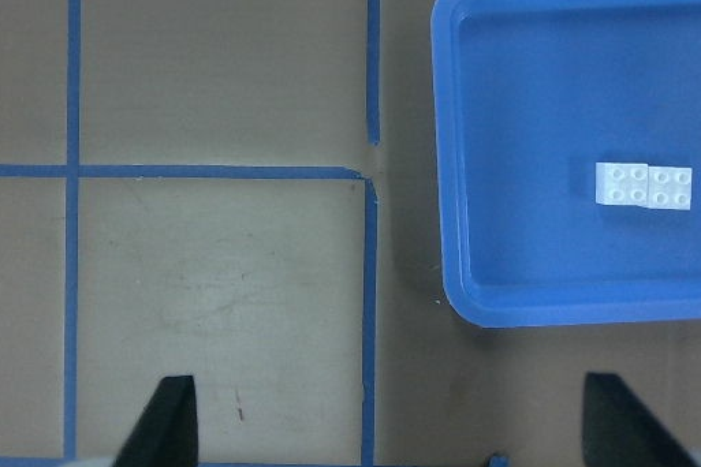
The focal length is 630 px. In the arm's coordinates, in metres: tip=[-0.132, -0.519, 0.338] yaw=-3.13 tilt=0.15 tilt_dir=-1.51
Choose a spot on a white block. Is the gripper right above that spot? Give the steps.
White block: at (670, 191)
Spot straight below the gripper: (367, 240)
Error right in the image ≈ 0.230 m
Error up in the image ≈ 0.034 m
Image right, in the arm's axes = (cos(yaw), sin(yaw)) = (cos(-3.13), sin(-3.13)) = (-1.000, -0.012)
Image up, in the arm's axes = (-sin(yaw), cos(yaw)) = (0.012, -1.000)
Move = error right × image right + error up × image up = 0.230 × (-1.000, -0.012) + 0.034 × (0.012, -1.000) = (-0.230, -0.037) m
Target = tip + move = (-0.132, -0.519) + (-0.230, -0.037) = (-0.362, -0.556) m
Distance to move = √((-0.230)² + (-0.037)²) = 0.233 m
Lined up (within 0.02 m)? 0.233 ≥ 0.02, so no
